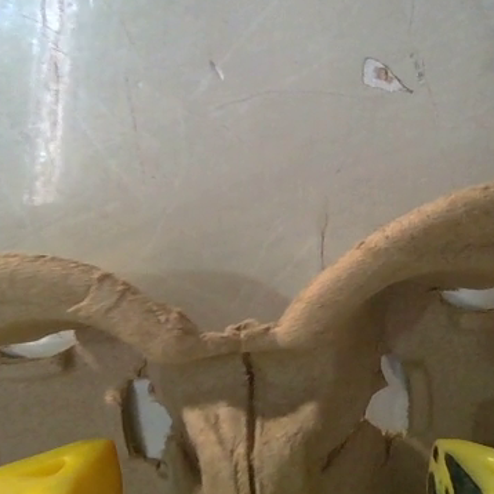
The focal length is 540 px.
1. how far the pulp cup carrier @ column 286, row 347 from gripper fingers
2.3 centimetres in a straight line.
